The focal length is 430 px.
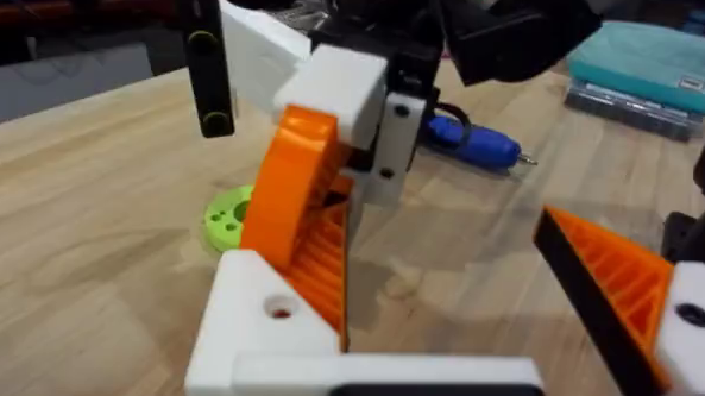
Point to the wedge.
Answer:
(300, 174)

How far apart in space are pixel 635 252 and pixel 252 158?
0.44 m

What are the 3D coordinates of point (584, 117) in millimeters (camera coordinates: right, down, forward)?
(377, -131, 720)

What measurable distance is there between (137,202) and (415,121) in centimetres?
33.7

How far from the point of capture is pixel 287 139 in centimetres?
12.9

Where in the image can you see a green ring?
[228, 217]

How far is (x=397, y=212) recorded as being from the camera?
1.524 ft

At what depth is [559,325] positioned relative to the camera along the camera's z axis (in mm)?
368

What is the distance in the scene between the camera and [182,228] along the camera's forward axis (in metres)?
0.41

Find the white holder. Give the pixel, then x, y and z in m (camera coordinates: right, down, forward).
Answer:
[258,330], at (-0.023, 0.032, 0.103)

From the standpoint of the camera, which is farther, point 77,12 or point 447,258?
point 77,12

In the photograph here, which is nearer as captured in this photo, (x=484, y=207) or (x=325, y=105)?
(x=325, y=105)

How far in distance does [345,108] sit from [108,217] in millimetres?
354

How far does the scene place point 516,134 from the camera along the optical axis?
2.105 feet

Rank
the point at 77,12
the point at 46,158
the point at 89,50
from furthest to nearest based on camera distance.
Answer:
the point at 89,50
the point at 77,12
the point at 46,158

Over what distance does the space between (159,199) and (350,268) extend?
0.21 meters

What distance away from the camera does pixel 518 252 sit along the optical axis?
43.5cm

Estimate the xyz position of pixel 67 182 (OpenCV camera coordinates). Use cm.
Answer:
(-29.7, -1.6, 44.0)

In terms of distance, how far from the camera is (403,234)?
1.430 ft

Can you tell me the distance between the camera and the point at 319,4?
863 millimetres
